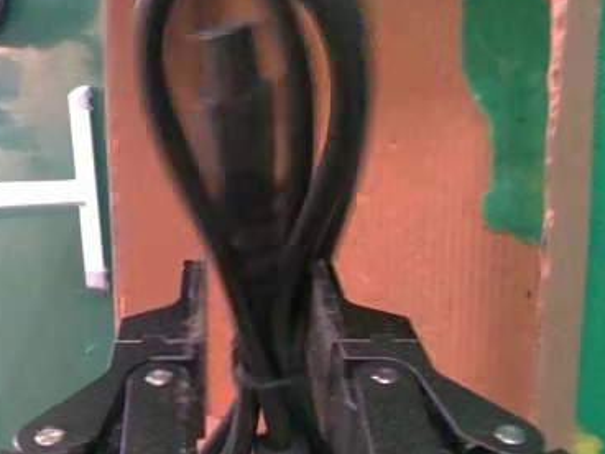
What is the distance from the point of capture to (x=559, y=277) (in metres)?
0.230

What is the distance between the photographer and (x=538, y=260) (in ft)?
0.861

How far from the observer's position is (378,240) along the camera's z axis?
300 mm

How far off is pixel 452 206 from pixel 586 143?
0.054 meters

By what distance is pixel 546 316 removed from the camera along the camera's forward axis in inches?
8.68

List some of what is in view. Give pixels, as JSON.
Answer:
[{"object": "thick black looped power cord", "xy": [257, 175]}]

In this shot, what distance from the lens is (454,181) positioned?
0.278 metres

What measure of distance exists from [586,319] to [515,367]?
31 mm

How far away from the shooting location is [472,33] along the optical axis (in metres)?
0.269

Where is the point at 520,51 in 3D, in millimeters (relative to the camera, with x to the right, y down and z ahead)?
(73, -59, 260)

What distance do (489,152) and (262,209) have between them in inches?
5.71

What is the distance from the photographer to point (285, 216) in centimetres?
14.8

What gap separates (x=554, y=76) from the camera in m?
0.221

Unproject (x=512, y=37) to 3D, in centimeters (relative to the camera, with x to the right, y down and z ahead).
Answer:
(7.1, -6.5, 26.1)

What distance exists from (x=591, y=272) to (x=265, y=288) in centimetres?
14.5
